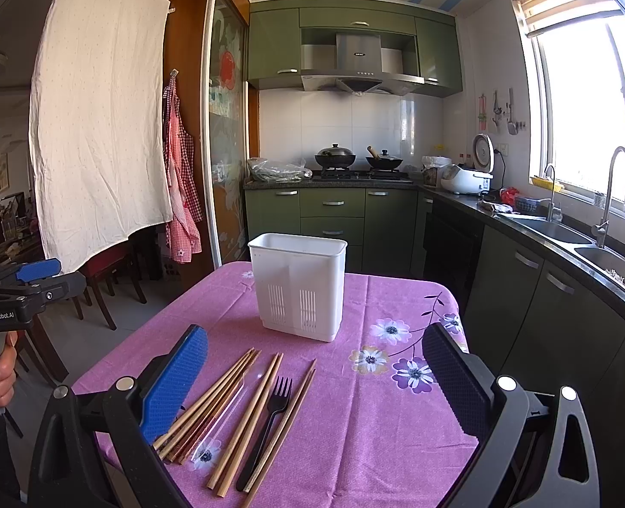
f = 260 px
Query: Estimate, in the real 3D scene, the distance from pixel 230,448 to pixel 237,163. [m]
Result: 1.81 m
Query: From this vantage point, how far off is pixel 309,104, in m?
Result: 2.07 m
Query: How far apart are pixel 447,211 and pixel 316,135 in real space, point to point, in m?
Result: 1.36 m
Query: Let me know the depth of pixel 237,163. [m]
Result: 1.75 m
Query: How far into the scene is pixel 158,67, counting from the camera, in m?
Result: 1.01 m
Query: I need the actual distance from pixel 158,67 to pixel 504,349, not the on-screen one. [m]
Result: 2.15 m
